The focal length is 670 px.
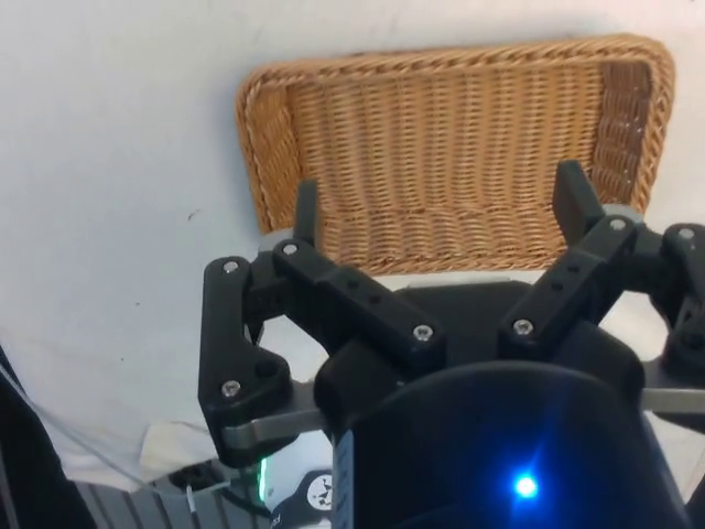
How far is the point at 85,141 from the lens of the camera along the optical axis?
54.9cm

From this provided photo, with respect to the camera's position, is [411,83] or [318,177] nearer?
[411,83]

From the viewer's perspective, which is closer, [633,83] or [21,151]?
[633,83]

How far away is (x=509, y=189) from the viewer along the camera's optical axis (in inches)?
22.10

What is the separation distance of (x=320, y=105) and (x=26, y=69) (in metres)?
0.222

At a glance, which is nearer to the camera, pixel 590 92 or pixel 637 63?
pixel 637 63

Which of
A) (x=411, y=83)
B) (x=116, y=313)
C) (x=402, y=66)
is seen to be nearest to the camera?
(x=402, y=66)

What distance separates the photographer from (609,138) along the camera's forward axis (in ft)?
1.694

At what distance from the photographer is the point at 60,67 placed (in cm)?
50.8

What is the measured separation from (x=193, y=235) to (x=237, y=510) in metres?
0.455

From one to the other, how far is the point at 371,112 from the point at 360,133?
0.020 m

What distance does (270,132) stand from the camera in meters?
0.492

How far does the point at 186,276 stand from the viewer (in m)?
0.641

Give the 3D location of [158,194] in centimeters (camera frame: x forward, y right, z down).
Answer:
(58.1, -17.0, -7.1)

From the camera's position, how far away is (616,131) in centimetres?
50.6

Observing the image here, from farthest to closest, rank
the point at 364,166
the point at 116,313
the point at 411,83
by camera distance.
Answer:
the point at 116,313 → the point at 364,166 → the point at 411,83

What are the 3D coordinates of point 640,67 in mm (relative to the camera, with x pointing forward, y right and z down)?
(448, 189, -138)

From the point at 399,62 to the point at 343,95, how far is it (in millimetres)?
78

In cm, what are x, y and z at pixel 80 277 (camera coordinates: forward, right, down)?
(64.4, -26.1, 0.1)

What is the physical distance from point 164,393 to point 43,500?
250mm

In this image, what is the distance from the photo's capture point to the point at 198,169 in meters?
0.564

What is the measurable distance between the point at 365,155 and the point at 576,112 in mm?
166

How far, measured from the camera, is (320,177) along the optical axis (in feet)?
1.816
